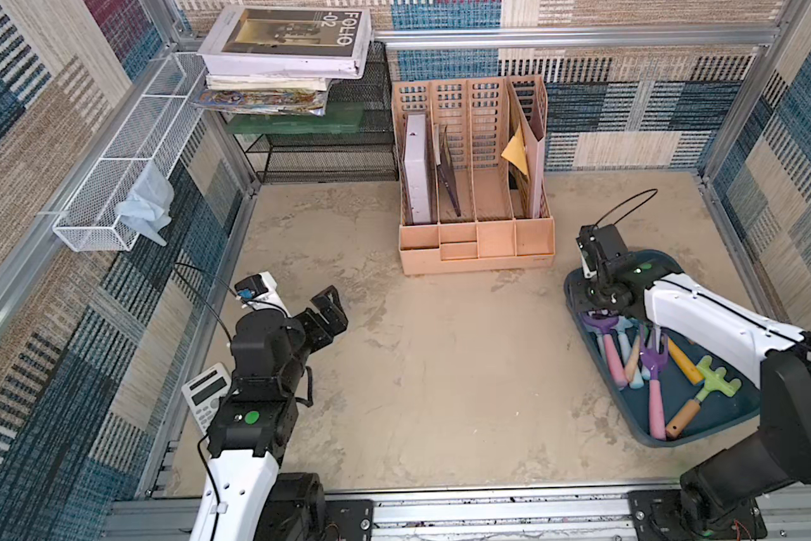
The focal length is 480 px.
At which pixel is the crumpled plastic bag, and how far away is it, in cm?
(147, 210), 67.3 cm
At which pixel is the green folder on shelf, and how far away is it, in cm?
(338, 118), 103.2 cm
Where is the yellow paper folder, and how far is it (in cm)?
(514, 154), 91.2 cm
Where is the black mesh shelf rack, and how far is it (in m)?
(367, 155), 1.228 m
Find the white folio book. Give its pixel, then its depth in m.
(243, 41), 0.849 m
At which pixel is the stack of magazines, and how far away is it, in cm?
(255, 95), 83.8 cm
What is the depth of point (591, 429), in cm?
84.8
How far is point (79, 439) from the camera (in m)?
0.715
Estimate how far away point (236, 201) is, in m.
1.231
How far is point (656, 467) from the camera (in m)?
0.809
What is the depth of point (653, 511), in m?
0.757
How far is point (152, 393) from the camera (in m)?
0.879
